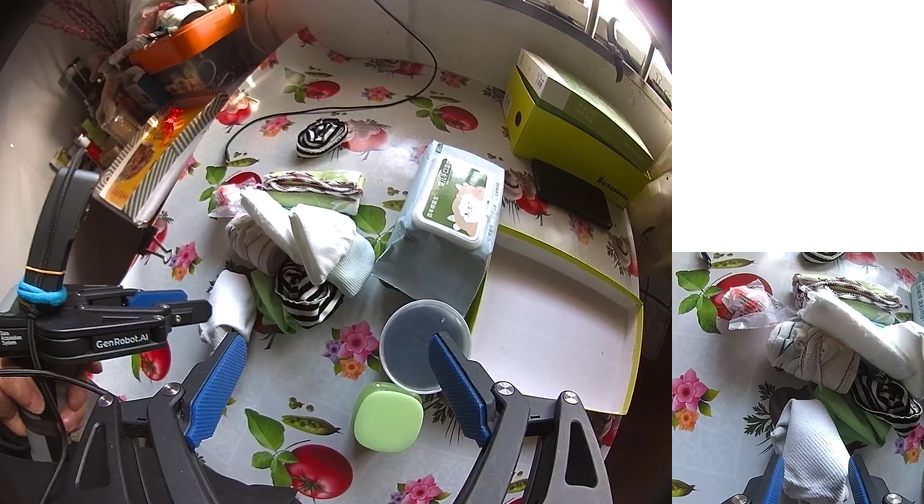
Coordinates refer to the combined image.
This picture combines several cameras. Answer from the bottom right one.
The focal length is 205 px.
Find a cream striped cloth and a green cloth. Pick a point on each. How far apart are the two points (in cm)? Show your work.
Cream striped cloth: pixel (812, 355), depth ≈ 15.4 cm
Green cloth: pixel (849, 418), depth ≈ 17.8 cm
Gap in the image plane ≈ 5.9 cm
Depth gap = 17.8 - 15.4 = 2.4 cm
Distance = sqrt(gap in the image plane^2 + depth gap^2) = sqrt(5.9^2 + 2.4^2) = 6.4 cm
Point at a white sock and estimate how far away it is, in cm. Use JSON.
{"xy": [869, 341], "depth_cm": 14.3}
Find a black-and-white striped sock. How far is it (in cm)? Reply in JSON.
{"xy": [889, 401], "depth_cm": 16.9}
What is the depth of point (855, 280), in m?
0.172
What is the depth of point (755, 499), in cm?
7.9
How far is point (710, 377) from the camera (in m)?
0.171
